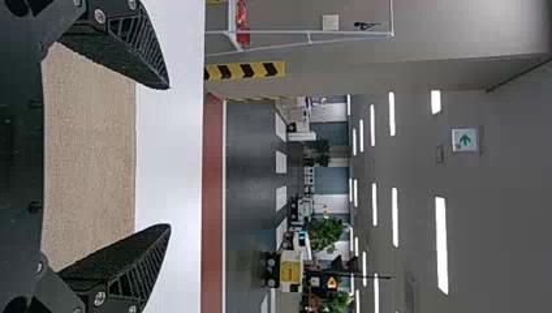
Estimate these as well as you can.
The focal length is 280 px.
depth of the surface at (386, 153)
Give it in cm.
706.7 cm
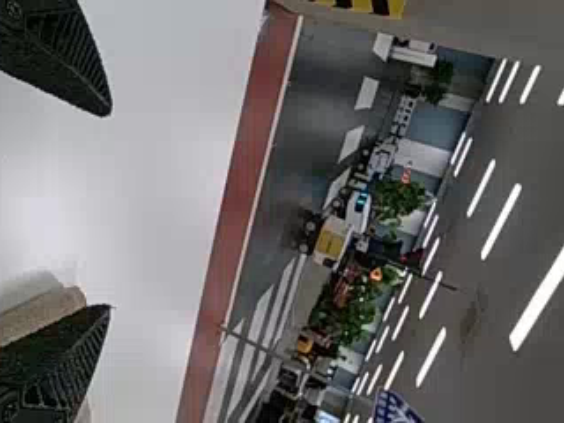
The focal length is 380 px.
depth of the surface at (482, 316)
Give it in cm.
525.1 cm
